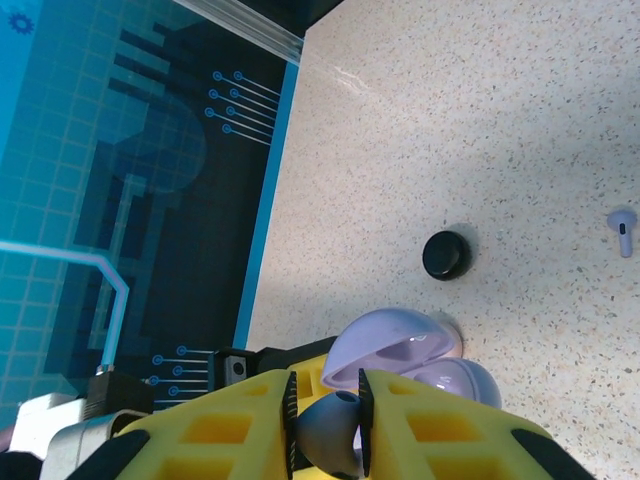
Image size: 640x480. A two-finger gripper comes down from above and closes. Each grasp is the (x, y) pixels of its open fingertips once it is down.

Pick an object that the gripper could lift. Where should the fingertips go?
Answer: [[439, 290], [461, 223]]

